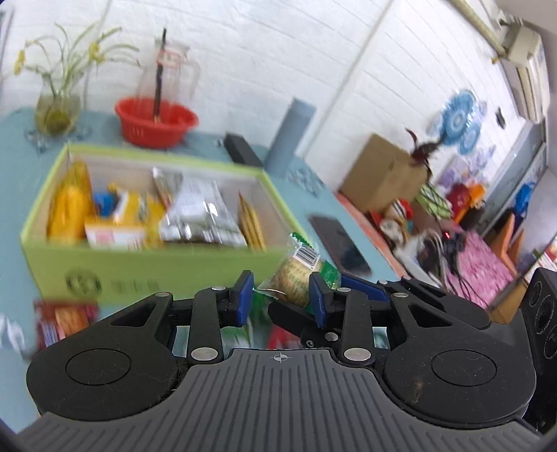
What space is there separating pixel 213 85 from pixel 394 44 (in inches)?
22.61

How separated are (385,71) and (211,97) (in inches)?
21.74

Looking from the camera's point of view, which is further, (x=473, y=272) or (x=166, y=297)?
(x=473, y=272)

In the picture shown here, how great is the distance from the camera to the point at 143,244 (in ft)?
0.733

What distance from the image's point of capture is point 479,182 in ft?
4.873

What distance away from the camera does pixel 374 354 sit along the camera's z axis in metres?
0.060

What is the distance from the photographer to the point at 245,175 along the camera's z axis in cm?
36.8

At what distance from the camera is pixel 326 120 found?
75.8 centimetres

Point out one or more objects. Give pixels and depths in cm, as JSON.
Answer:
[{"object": "packet", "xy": [296, 274], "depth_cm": 14.9}, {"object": "green box", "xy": [139, 264], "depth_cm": 18.5}]

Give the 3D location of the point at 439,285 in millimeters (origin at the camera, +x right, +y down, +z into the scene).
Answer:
(482, 210, 685)

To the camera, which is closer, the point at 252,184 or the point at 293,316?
the point at 293,316

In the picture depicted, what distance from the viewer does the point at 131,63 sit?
1.458 feet

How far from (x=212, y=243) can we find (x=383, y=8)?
2.620 feet

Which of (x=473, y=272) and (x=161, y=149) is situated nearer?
(x=161, y=149)

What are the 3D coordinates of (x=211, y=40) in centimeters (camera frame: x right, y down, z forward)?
(-17.0, -41.5, 48.6)

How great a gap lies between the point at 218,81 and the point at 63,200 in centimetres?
49.8

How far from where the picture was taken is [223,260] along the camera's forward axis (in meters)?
0.224

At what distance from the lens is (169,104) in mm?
492
